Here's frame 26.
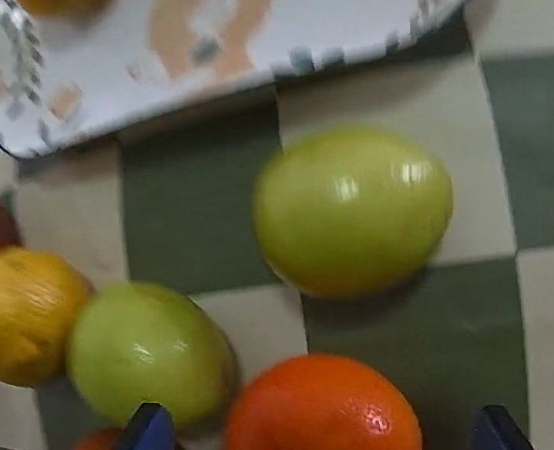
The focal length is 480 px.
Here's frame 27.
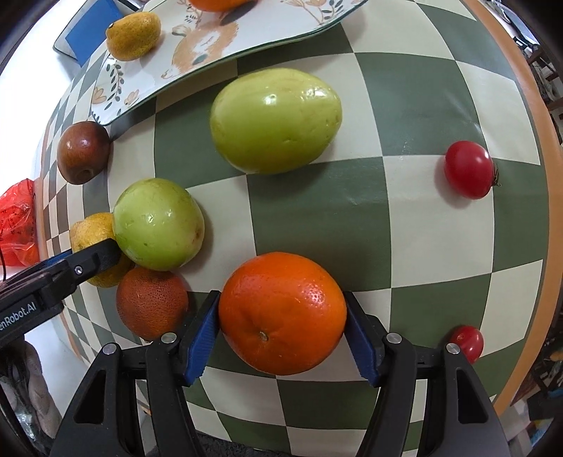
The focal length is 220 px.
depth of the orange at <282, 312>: 3.1in
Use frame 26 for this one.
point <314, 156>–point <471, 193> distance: 2.5in
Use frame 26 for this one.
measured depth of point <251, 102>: 7.5in
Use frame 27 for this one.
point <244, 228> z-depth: 5.1in
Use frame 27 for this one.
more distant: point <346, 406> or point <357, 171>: point <346, 406>
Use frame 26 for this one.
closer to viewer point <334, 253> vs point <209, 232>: point <334, 253>
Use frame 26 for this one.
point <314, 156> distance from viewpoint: 5.2in
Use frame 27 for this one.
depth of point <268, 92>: 2.7in
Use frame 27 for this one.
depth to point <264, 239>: 5.0in
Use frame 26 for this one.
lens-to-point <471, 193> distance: 6.1in
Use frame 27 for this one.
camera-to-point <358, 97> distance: 3.9in
